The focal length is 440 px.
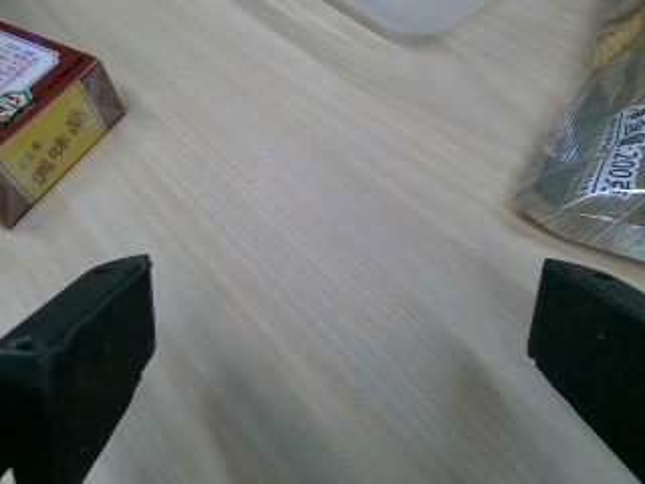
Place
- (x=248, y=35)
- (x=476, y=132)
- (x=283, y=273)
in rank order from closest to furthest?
(x=283, y=273), (x=476, y=132), (x=248, y=35)

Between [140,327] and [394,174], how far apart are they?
9.7 centimetres

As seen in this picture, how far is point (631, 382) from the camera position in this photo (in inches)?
2.74

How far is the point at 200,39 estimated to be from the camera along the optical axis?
183mm

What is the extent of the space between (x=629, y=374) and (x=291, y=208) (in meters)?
0.095

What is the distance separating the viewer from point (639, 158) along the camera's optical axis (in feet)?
0.431

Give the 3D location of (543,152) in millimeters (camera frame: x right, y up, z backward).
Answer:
(72, 30, -148)

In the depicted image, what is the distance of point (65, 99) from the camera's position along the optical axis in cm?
13.6

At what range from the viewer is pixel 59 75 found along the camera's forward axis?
0.445 feet

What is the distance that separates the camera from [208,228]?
0.445 feet

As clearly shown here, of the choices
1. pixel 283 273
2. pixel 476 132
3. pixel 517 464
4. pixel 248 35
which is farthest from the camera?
pixel 248 35

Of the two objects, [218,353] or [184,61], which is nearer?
[218,353]

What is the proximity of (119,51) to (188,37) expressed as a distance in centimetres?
2.9

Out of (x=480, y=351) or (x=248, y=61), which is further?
(x=248, y=61)

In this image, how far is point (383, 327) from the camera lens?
120 mm

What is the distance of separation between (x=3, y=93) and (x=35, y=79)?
0.010 metres

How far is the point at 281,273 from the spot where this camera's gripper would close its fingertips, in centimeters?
2.1

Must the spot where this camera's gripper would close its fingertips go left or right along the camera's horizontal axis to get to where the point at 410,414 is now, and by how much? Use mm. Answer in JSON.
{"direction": "right", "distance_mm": 19}

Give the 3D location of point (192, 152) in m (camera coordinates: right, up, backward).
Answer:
(-0.046, 0.031, -0.151)

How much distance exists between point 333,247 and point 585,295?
0.229ft

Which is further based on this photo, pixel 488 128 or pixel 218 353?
pixel 488 128

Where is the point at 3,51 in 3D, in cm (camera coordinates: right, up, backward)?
(-10.7, 6.4, -14.0)

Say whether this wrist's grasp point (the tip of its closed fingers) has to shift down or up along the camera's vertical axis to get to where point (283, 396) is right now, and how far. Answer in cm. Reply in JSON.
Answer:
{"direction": "down", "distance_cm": 3.3}

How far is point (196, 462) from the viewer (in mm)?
103

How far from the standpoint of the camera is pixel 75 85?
0.450 feet

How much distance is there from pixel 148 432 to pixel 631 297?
10.6 cm

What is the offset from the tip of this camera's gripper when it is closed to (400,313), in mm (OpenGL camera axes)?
(19, -13, -10)
